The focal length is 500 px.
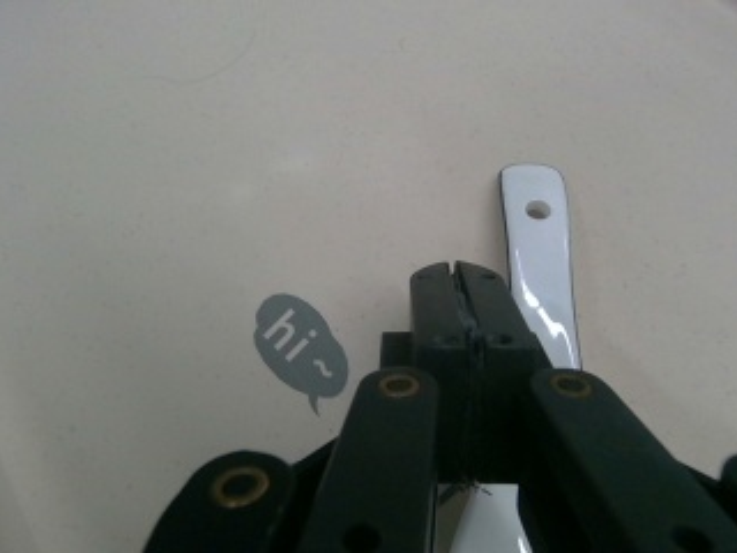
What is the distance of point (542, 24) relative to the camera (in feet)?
0.529

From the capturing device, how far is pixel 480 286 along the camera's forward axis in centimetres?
9.3

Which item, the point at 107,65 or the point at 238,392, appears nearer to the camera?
the point at 238,392

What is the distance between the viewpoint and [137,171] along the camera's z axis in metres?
0.161

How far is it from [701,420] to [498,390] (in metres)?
0.070

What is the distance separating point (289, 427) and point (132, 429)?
1.59 inches

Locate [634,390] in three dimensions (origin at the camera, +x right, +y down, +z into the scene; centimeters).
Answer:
(6.4, 2.8, 11.6)

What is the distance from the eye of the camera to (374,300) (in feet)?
0.439

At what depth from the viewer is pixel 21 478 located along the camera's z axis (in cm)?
12.9

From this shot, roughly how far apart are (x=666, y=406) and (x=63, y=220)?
0.575 ft

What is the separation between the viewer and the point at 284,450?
12.3 cm

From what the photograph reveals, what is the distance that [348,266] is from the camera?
139mm

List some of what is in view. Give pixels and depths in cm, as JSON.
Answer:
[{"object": "white spoon", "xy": [540, 259], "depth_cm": 13.0}, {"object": "beige tray", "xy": [153, 148], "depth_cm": 16.4}]

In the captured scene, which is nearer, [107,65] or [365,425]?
[365,425]

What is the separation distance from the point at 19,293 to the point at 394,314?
108 mm

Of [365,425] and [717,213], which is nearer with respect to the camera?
[365,425]

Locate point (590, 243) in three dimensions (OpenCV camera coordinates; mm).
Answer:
(60, -9, 131)

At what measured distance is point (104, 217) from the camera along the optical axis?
0.156 metres
